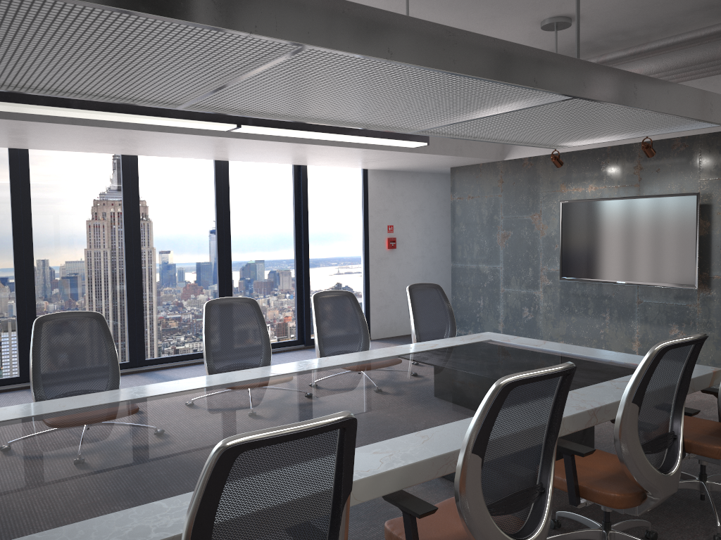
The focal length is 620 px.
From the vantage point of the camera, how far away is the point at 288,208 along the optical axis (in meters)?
8.60

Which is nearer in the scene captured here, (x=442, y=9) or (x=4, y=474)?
(x=4, y=474)

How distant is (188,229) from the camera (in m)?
7.77

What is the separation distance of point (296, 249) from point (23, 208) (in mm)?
3387

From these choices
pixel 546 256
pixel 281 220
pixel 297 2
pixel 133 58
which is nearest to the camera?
pixel 297 2

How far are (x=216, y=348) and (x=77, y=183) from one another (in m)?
3.80

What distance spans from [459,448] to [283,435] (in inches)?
48.6

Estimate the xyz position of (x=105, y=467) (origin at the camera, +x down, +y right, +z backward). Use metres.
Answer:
(0.74, -0.96, -2.35)

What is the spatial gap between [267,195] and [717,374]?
5.98 meters

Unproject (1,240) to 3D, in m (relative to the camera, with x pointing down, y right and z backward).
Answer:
(-0.31, -3.79, -6.58)

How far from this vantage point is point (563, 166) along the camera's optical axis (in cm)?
752

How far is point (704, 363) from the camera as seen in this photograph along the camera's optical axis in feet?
20.6

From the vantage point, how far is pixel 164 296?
7622 millimetres

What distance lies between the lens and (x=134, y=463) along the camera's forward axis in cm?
238

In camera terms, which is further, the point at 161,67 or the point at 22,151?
the point at 22,151

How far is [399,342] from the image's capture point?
30.1 ft

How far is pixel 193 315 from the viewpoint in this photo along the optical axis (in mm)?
7851

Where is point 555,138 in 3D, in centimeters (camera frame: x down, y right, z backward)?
(-101, 149, -479)

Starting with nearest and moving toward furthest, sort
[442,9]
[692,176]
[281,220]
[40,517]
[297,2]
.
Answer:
[40,517]
[297,2]
[442,9]
[692,176]
[281,220]

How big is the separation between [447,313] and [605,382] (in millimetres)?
2039

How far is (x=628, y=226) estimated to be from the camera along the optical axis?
6745mm

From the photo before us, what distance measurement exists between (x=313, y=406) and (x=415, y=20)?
1.86m

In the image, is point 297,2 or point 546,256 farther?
point 546,256
